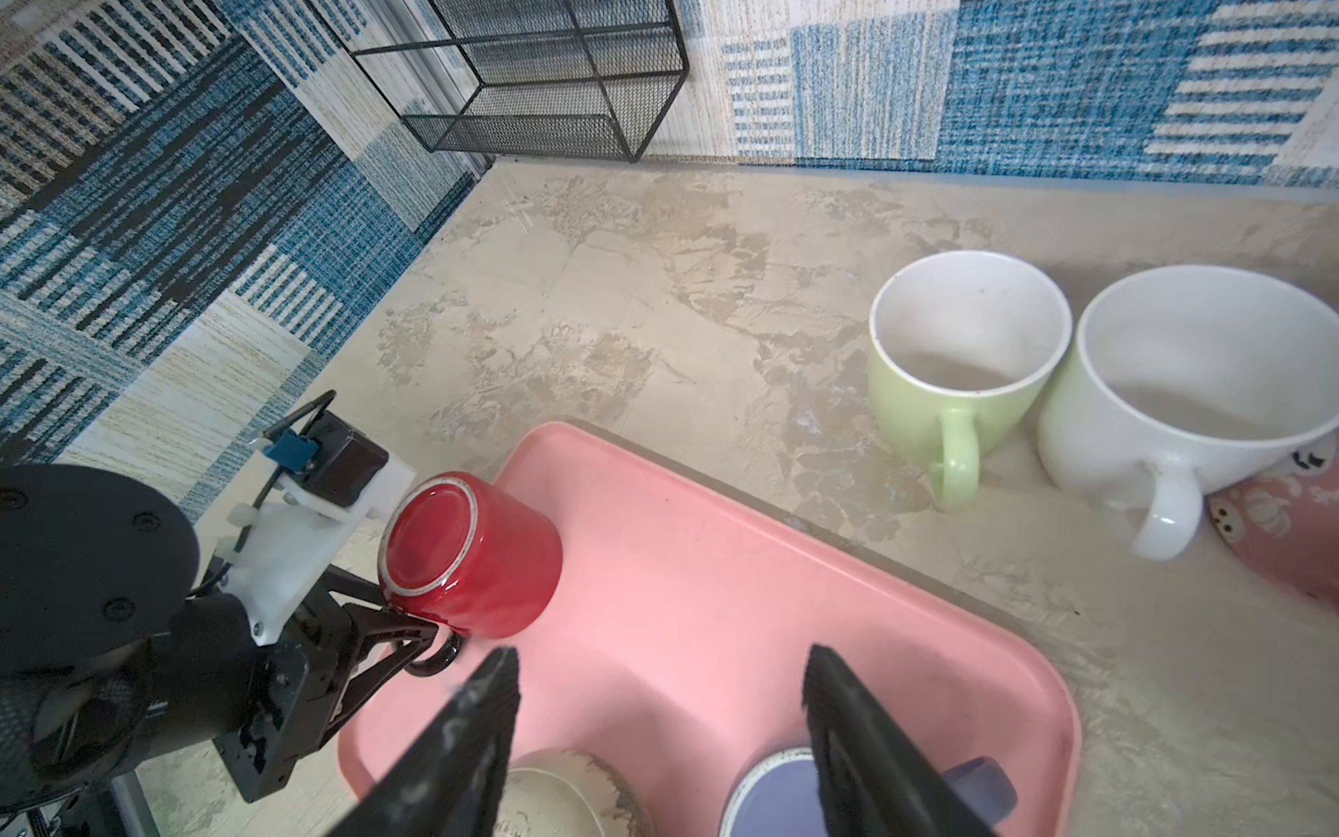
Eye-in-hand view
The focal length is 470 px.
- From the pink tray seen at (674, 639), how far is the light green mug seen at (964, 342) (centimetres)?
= 24.4
